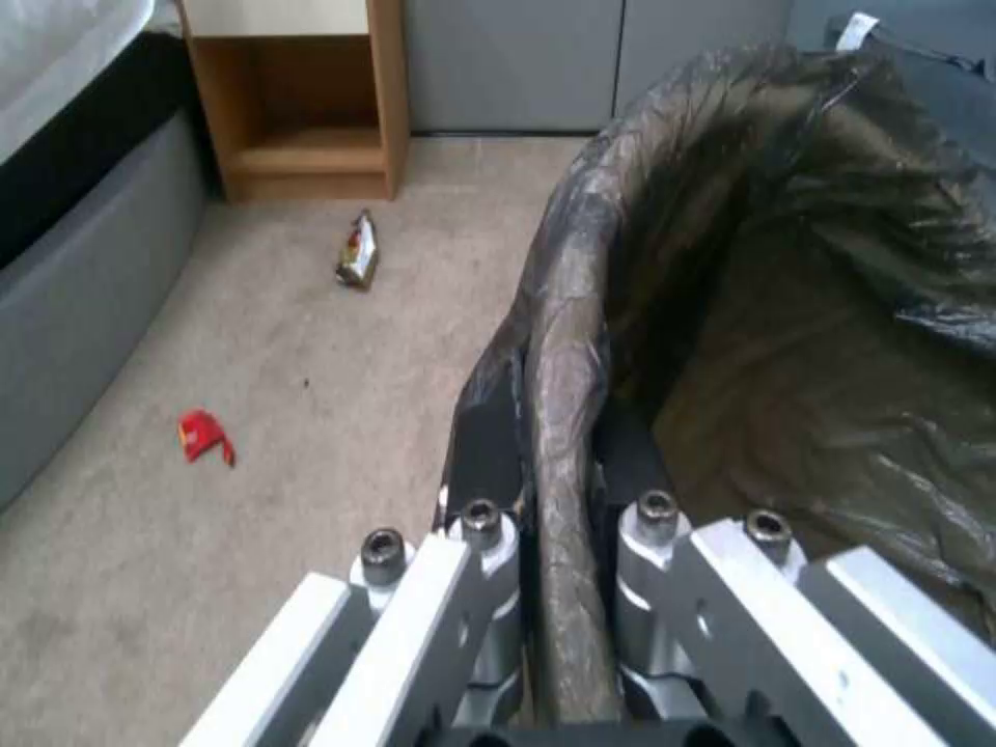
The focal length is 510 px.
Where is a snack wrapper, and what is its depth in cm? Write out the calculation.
Position in the image: (358, 252)
Endpoints: (350, 287), (371, 216)
Apparent size = √((371 − 350)² + (287 − 216)²) = 74 px
Actual size ≈ 15.5 cm
Distance = focal length × actual size ÷ apparent size = 510 × 15.5 ÷ 74 = 106.8 cm
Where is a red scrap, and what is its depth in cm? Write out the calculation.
Position in the image: (204, 436)
Endpoints: (178, 435), (228, 438)
Apparent size = √((228 − 178)² + (438 − 435)²) = 50 px
Actual size ≈ 7.2 cm
Distance = focal length × actual size ÷ apparent size = 510 × 7.2 ÷ 50 = 73.4 cm
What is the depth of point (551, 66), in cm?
140.5
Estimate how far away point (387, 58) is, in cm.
114.6
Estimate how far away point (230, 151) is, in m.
1.19
